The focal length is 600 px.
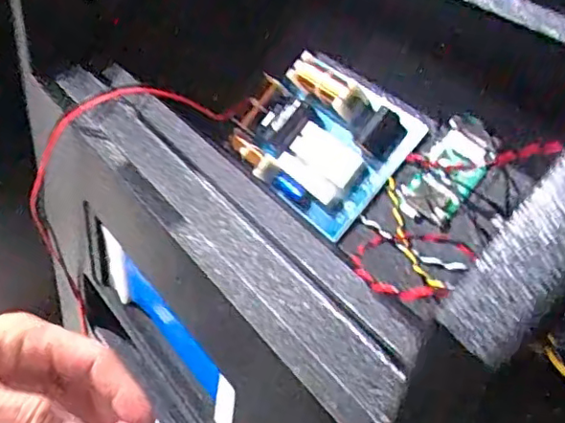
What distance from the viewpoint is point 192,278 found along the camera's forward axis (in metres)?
0.362

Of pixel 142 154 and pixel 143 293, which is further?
pixel 143 293

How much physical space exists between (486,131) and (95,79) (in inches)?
11.89

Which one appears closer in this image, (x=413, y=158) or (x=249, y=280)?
(x=249, y=280)

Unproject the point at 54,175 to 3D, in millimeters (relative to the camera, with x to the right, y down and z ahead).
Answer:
(-195, -31, 512)

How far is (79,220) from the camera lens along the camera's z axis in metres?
0.509

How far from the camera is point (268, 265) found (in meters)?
0.338

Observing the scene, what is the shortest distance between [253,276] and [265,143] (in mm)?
206

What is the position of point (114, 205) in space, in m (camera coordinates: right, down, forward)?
(-0.125, -0.005, 0.446)

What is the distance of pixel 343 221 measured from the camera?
477 millimetres

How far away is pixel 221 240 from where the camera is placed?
0.357m

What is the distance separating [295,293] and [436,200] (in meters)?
0.171

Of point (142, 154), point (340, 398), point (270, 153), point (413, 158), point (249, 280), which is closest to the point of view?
point (340, 398)

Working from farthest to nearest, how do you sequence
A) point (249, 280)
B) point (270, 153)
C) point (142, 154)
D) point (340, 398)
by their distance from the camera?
1. point (270, 153)
2. point (142, 154)
3. point (249, 280)
4. point (340, 398)

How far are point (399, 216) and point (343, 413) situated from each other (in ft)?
0.657

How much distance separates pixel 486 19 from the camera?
35.6 cm

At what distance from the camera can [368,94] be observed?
0.488 metres

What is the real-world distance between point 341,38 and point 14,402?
14.79 inches

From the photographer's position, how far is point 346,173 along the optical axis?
0.480 metres

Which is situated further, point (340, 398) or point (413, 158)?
point (413, 158)

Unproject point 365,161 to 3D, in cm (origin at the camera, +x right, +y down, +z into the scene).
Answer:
(6.5, -4.0, 47.4)

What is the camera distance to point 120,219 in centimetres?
44.7

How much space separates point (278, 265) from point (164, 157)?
0.123 meters
